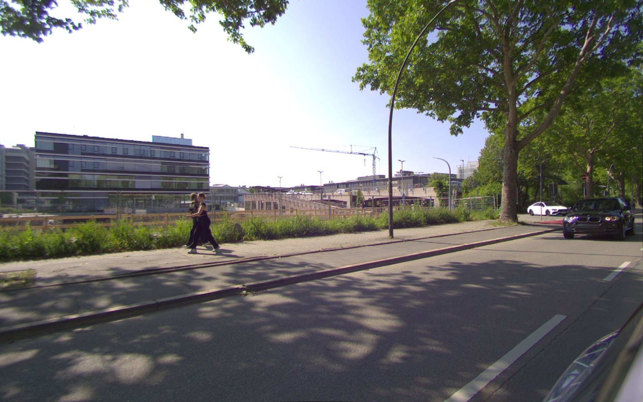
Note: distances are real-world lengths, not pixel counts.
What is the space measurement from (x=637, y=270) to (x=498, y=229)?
33.2 feet

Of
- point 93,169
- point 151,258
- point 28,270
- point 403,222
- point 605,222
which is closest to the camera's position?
point 28,270

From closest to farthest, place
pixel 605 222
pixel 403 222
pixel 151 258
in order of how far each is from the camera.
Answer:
pixel 151 258, pixel 605 222, pixel 403 222

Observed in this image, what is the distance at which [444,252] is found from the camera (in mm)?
10599

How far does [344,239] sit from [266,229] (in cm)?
323

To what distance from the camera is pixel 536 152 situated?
42.6 meters

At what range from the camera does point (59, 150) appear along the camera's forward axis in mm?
73277

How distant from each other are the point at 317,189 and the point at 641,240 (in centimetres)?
6528

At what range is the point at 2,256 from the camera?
27.7ft

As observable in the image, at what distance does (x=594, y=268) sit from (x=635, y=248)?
472 centimetres

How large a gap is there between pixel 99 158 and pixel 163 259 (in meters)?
84.5

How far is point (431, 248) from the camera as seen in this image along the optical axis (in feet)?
35.3

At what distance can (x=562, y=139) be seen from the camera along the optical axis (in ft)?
119

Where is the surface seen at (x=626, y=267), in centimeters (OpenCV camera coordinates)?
(683, 150, 733)

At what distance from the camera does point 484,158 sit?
2133 inches

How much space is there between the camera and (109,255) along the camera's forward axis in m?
9.07

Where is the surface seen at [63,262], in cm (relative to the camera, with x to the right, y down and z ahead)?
(-617, 152, 810)

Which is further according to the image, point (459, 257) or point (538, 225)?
point (538, 225)

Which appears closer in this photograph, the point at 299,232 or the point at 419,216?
the point at 299,232

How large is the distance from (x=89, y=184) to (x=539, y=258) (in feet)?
294

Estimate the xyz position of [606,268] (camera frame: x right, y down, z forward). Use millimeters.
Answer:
(6393, 1517, 7339)

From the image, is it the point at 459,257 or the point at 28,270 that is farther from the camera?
the point at 459,257

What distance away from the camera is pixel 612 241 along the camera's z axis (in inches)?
483
